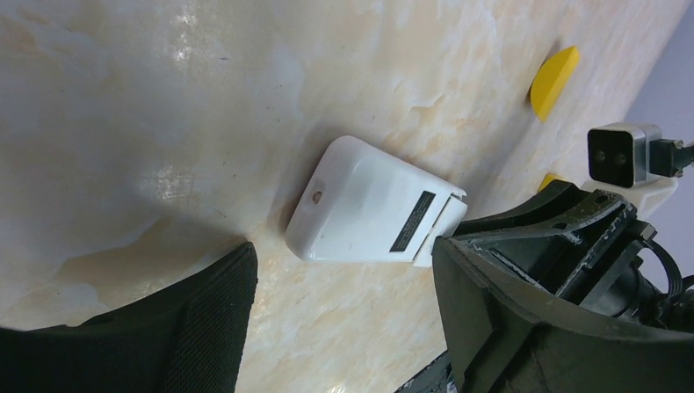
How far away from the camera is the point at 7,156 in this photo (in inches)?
3.29

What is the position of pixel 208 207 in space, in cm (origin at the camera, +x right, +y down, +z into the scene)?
(-4.7, 0.4, 12.8)

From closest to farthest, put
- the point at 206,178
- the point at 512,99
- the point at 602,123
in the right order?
the point at 206,178 → the point at 512,99 → the point at 602,123

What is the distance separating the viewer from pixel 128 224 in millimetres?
110

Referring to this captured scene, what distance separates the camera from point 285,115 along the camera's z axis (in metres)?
0.133

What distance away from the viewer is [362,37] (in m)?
0.141

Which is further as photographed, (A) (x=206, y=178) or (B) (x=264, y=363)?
(B) (x=264, y=363)

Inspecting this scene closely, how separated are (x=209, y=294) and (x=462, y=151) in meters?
0.198

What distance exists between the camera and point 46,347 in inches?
1.71

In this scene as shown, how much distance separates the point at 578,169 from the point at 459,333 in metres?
0.552

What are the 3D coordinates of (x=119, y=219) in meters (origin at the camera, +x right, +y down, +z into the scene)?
(-0.065, 0.006, 0.108)

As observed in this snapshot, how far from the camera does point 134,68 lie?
0.306 ft

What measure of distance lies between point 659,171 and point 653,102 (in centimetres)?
54.8

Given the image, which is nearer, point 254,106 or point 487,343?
point 487,343

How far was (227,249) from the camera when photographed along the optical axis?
0.467 ft

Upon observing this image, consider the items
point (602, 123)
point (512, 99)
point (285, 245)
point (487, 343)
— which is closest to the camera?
point (487, 343)

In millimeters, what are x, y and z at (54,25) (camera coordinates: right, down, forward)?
(-61, -36, 79)

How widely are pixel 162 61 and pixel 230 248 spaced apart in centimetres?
7.2

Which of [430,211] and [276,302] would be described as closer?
[276,302]

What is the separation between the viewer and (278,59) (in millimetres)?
120

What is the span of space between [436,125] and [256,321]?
0.137 metres

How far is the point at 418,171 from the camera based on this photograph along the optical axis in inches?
7.35

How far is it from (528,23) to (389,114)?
0.414 ft
